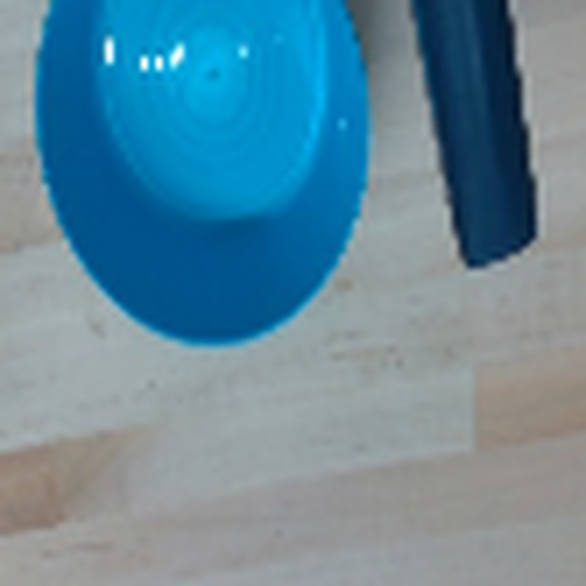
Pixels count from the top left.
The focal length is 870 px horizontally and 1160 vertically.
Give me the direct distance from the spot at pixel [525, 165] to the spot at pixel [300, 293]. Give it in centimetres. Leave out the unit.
13

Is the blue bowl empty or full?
Empty

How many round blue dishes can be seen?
There is one round blue dish.

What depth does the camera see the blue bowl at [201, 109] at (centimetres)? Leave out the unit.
33

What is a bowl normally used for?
Holding food

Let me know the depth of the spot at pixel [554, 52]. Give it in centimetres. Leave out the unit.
32

